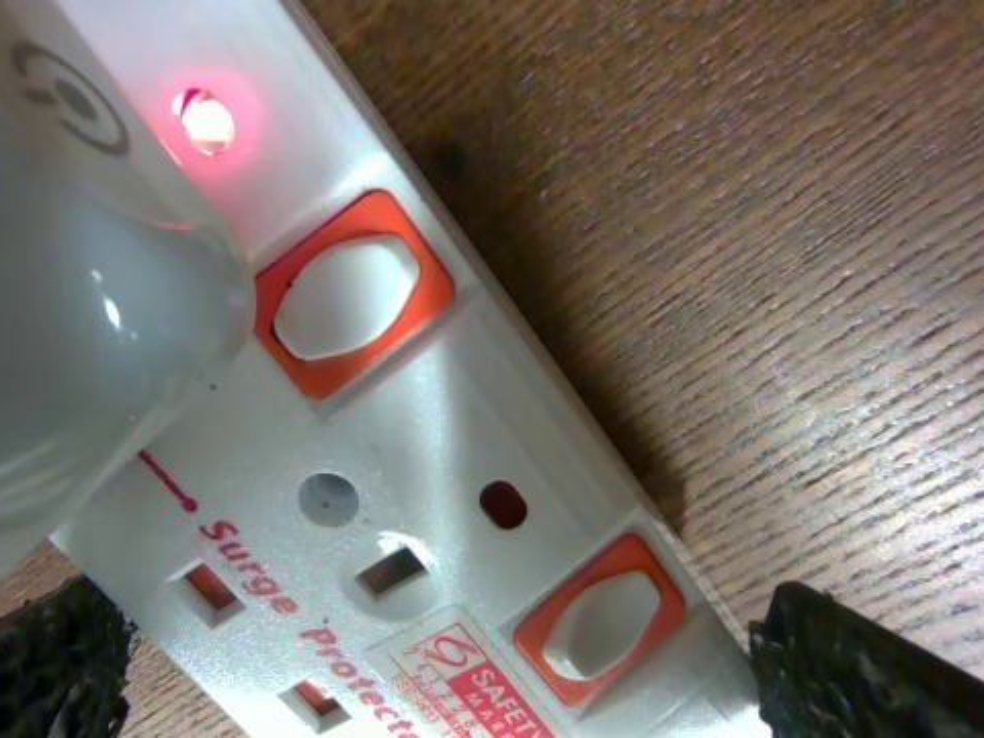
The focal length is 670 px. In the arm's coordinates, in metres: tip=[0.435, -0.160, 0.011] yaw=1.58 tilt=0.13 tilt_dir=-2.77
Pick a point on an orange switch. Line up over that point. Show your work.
Orange switch: pixel (609, 616)
Going straight down, the gripper lands at: (445, 611)
Gap right in the picture: about 0.022 m
Gap up in the picture: about 0.005 m
Picture right, in the arm's axes = (cos(yaw), sin(yaw)) = (cos(1.58), sin(1.58)) = (-0.009, 1.000)
Picture up, in the arm's axes = (-sin(yaw), cos(yaw)) = (-1.000, -0.009)
Move = gap right * picture right + gap up * picture up = 0.022 * (-0.009, 1.000) + 0.005 * (-1.000, -0.009) = (-0.005, 0.022) m
New position = tip + move = (0.435, -0.160) + (-0.005, 0.022) = (0.430, -0.138) m
Distance to move = sqrt((-0.005)^2 + 0.022^2) = 0.023 m
Lined up before moving (within 0.02 m)? 0.023 >= 0.02, so no
